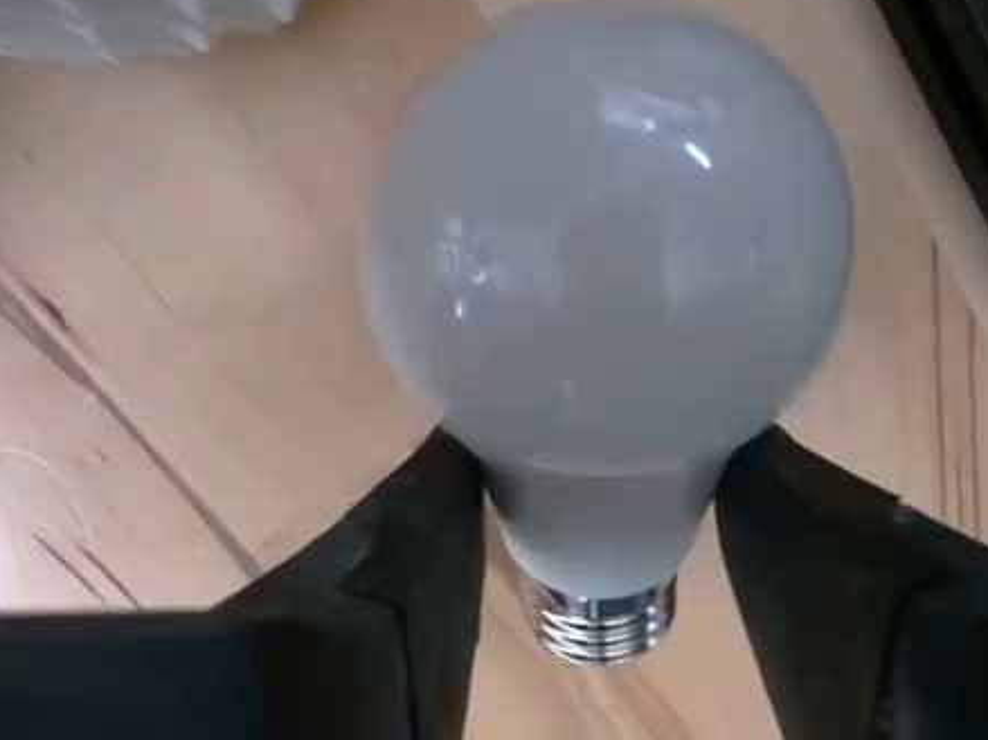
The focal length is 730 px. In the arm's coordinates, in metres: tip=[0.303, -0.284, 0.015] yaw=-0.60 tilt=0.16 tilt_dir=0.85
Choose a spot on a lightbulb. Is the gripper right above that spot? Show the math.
Lightbulb: pixel (606, 268)
Going straight down, the gripper lands at: (601, 450)
Error right in the picture ≈ -0.003 m
Error up in the picture ≈ 0.031 m
Picture right, in the arm's axes = (cos(yaw), sin(yaw)) = (cos(-0.60), sin(-0.60)) = (0.825, -0.565)
Picture up, in the arm's axes = (-sin(yaw), cos(yaw)) = (0.565, 0.825)
Move = error right × picture right + error up × picture up = -0.003 × (0.825, -0.565) + 0.031 × (0.565, 0.825) = (0.015, 0.027) m
New position = tip + move = (0.303, -0.284) + (0.015, 0.027) = (0.318, -0.257) m
Length of the move = √(0.015² + 0.027²) = 0.031 m
Lined up (within 0.02 m)? 0.031 ≥ 0.02, so no
